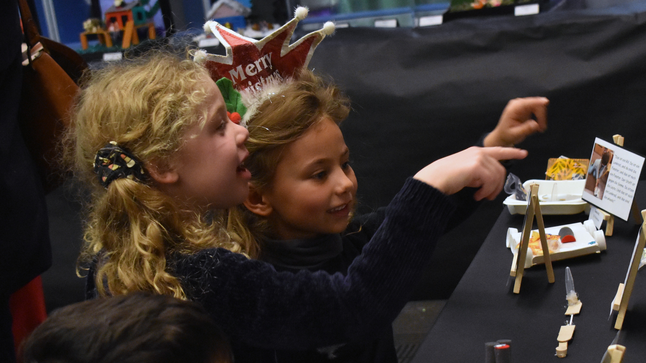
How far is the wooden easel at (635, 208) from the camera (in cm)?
192.2
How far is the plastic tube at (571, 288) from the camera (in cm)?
155.8
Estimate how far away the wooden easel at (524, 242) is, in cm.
168.1
